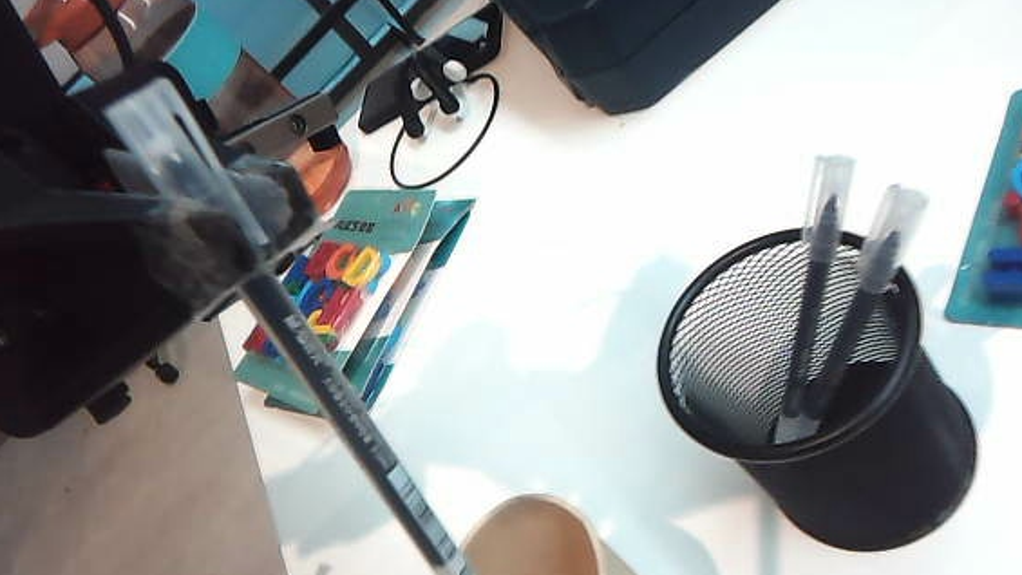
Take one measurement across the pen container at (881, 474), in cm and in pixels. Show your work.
Actual size ≈ 12.7 cm
Edges: (702, 273), (963, 494)
Size in the image = √((963 - 702)² + (494 - 273)²) = 342 px
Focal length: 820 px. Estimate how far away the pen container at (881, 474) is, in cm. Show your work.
Depth = focal length · actual size / size in the image = 820 · 12.7 / 342 = 30.5 cm
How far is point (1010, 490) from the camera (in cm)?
30.3
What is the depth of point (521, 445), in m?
0.457
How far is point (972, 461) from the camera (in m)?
0.313
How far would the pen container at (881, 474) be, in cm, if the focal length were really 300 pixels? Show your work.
Depth = focal length · actual size / size in the image = 300 · 12.7 / 342 = 11.1 cm
